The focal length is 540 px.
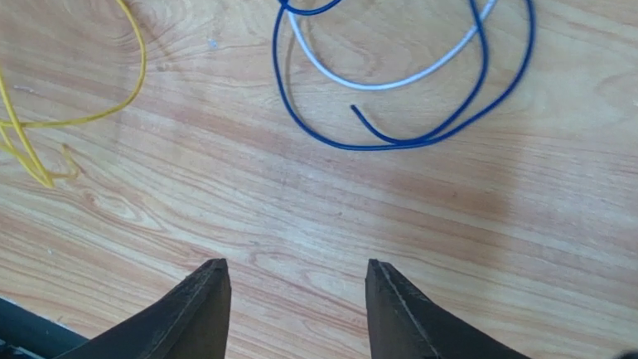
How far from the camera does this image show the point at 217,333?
4.98 inches

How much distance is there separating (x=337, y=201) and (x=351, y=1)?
0.261 ft

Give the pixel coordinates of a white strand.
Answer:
(370, 87)

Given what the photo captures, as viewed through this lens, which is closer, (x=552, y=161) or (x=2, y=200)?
(x=552, y=161)

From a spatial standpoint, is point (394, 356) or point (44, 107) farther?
point (44, 107)

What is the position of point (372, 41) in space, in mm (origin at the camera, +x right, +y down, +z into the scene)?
(21, -53, 212)

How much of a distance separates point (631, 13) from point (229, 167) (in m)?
0.161

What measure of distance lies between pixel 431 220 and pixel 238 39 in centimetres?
11.0

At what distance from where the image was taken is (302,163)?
226mm

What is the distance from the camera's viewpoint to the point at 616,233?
0.628ft

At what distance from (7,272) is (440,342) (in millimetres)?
279

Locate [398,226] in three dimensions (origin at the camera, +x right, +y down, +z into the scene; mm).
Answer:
(32, 19, 215)

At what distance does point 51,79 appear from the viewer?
263 mm

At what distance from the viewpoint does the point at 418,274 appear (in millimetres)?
215

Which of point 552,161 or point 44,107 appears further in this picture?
point 44,107

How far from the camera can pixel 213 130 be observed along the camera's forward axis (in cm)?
23.7

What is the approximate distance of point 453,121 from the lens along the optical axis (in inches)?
8.09

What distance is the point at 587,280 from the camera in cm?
19.5
